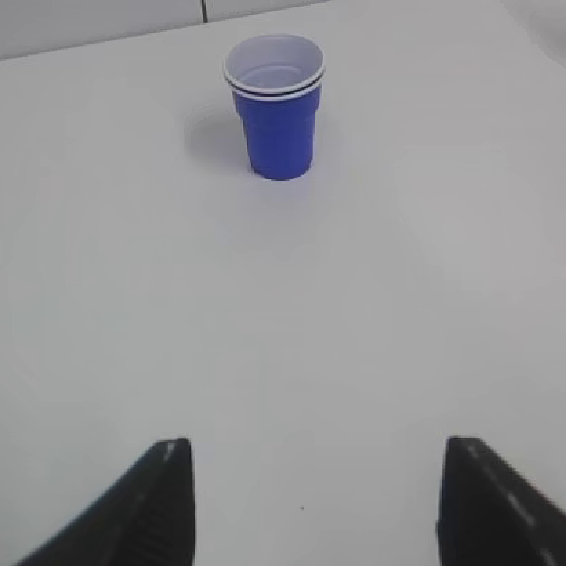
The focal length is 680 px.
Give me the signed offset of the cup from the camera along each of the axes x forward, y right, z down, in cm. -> [51.1, -2.2, -17.7]
